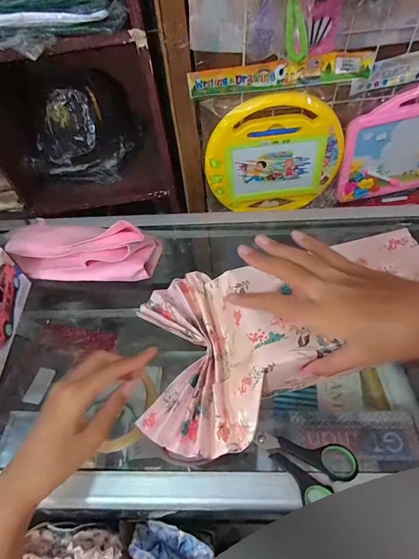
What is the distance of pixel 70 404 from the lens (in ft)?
0.902

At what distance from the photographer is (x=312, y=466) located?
317 millimetres

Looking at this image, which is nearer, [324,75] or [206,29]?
[206,29]

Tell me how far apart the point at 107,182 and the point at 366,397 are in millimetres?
703

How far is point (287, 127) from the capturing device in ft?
2.133

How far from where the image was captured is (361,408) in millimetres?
563

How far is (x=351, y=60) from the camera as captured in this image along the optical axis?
0.560 metres

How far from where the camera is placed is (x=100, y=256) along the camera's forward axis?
443mm

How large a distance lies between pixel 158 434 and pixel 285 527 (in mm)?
329

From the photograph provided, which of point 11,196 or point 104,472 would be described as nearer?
point 104,472

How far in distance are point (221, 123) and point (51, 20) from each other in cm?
30.8

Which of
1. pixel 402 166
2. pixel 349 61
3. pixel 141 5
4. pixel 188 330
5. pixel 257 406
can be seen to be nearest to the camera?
pixel 257 406

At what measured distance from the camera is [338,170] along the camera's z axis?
731 mm

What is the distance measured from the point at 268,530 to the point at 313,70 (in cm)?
74.3

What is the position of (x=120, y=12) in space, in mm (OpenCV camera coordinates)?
(-130, -393, 495)

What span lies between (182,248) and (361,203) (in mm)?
493

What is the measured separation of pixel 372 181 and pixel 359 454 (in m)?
0.583

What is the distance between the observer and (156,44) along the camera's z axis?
0.541 m

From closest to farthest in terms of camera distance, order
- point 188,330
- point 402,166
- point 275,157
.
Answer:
point 188,330 → point 275,157 → point 402,166

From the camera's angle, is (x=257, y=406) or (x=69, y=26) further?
(x=69, y=26)

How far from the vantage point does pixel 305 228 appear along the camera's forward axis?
588mm

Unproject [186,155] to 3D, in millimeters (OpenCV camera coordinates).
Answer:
(-50, -262, 713)

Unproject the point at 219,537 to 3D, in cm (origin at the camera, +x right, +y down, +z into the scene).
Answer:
(2.7, 67.6, 88.0)
